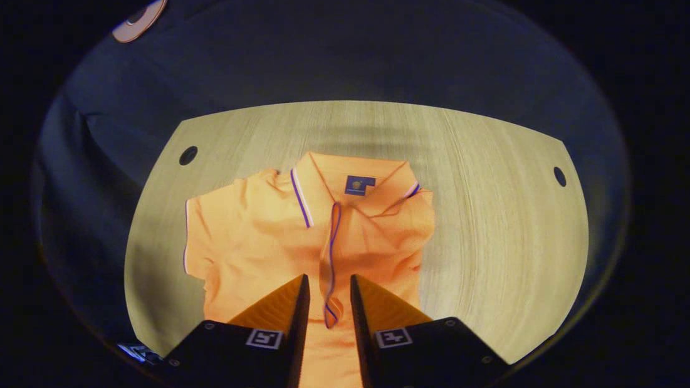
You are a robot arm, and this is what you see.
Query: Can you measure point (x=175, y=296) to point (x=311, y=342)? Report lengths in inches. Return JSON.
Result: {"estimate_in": 9.0}
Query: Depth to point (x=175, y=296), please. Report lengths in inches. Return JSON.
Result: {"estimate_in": 7.5}
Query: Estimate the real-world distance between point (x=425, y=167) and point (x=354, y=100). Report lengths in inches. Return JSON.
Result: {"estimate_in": 8.1}
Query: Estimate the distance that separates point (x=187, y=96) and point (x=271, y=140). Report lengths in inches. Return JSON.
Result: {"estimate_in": 9.7}
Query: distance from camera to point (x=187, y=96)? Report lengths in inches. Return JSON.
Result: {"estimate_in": 11.1}
